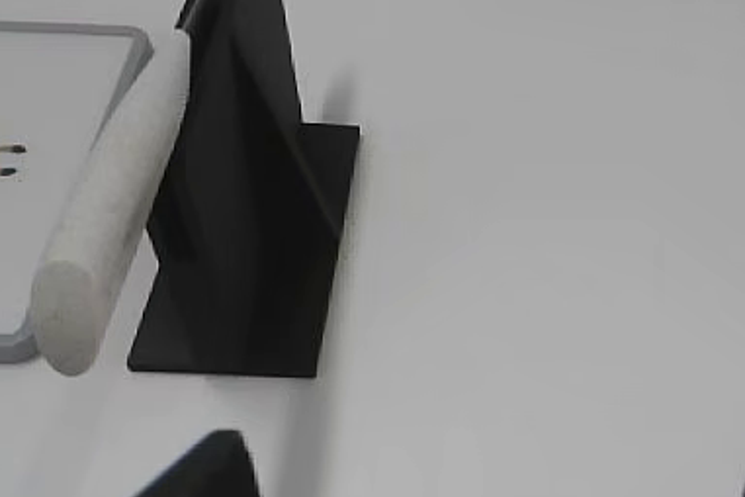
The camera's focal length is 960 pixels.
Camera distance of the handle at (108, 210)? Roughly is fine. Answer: roughly 10 inches
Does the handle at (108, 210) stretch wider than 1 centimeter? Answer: yes
